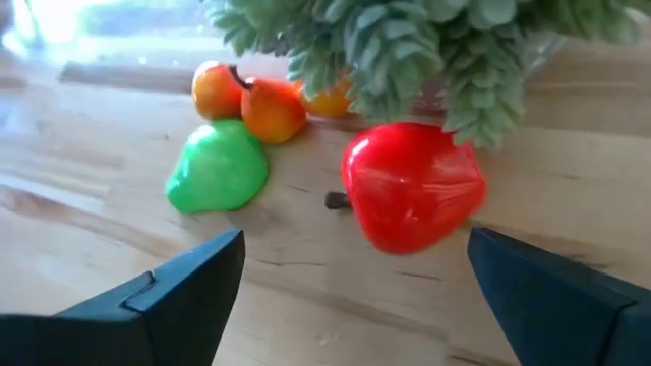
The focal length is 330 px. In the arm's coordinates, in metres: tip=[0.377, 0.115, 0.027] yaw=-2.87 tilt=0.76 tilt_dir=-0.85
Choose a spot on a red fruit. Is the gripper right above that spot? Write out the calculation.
Red fruit: at (414, 182)
Where the gripper would land: (378, 244)
Offset right in the picture ≈ 0.016 m
Offset up in the picture ≈ 0.020 m
Picture right, in the arm's axes = (cos(yaw), sin(yaw)) = (cos(-2.87), sin(-2.87)) = (-0.963, -0.268)
Picture up, in the arm's axes = (-sin(yaw), cos(yaw)) = (0.268, -0.963)
Move = offset right × picture right + offset up × picture up = 0.016 × (-0.963, -0.268) + 0.020 × (0.268, -0.963) = (-0.010, -0.024) m
Target = tip + move = (0.377, 0.115) + (-0.010, -0.024) = (0.367, 0.091) m
Length of the move = √((-0.010)² + (-0.024)²) = 0.026 m
Lined up (within 0.02 m)? 0.026 ≥ 0.02, so no
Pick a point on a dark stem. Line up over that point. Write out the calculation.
Dark stem: at (242, 82)
Where the gripper would land: (378, 244)
Offset right in the picture ≈ -0.061 m
Offset up in the picture ≈ 0.079 m
Picture right, in the arm's axes = (cos(yaw), sin(yaw)) = (cos(-2.87), sin(-2.87)) = (-0.963, -0.268)
Picture up, in the arm's axes = (-sin(yaw), cos(yaw)) = (0.268, -0.963)
Move = offset right × picture right + offset up × picture up = -0.061 × (-0.963, -0.268) + 0.079 × (0.268, -0.963) = (0.080, -0.060) m
Target = tip + move = (0.377, 0.115) + (0.080, -0.060) = (0.457, 0.055) m
Length of the move = √(0.080² + (-0.060)²) = 0.100 m
Lined up already (within 0.02 m)? 0.100 ≥ 0.02, so no
